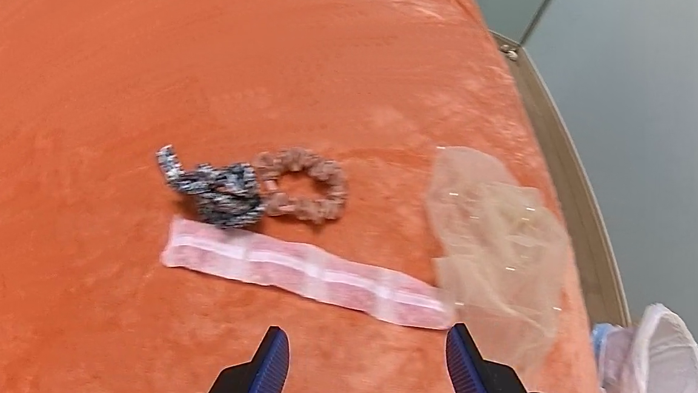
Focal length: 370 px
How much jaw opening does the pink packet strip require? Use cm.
3.9

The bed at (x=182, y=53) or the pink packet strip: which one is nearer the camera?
pink packet strip

